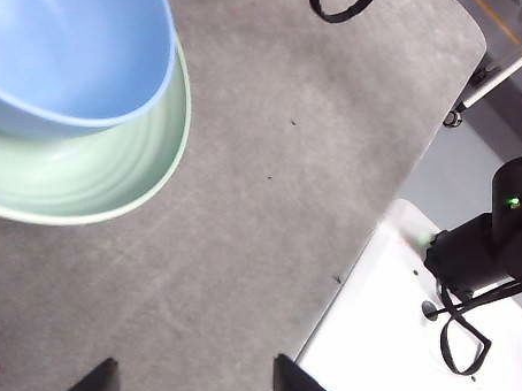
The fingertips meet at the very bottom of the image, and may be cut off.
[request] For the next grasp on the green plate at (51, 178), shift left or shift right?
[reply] left
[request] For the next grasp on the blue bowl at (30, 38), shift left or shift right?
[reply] left
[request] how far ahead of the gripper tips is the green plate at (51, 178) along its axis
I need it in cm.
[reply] Roughly 21.3 centimetres ahead of the tips.
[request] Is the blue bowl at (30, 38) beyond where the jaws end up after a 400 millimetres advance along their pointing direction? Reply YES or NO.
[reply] NO
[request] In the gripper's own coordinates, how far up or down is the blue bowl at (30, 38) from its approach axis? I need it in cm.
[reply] Move 7.8 centimetres up.
